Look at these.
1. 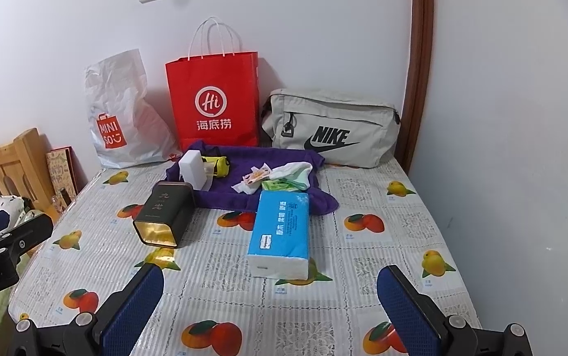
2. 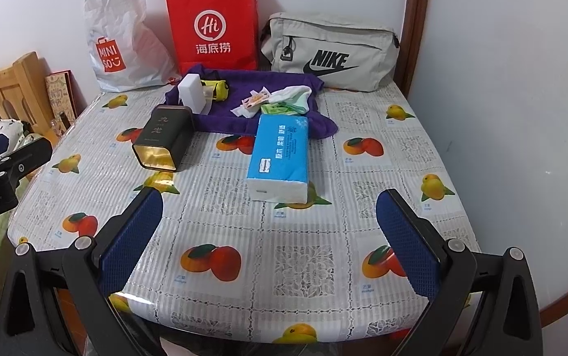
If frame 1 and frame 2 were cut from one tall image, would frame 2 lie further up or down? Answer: Down
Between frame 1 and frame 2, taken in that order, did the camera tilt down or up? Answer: Down
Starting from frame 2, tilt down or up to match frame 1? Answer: Up
